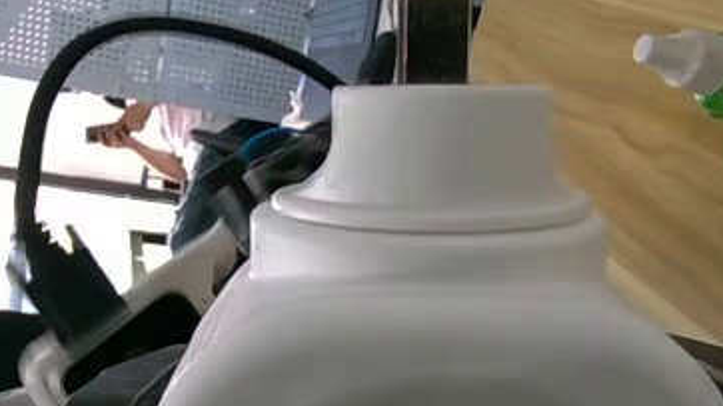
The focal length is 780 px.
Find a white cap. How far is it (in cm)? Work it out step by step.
Position in the image: (694, 61)
Opposite edges: (684, 31), (684, 87)
Size in pixels = 87 − 31 = 56 px
Physical size ≈ 2.5 cm
Depth = focal length × physical size ÷ size in pixels = 780 × 2.5 ÷ 56 = 34.8 cm
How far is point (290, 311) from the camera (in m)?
0.07
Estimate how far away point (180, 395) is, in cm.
6.9
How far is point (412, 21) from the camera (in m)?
0.08
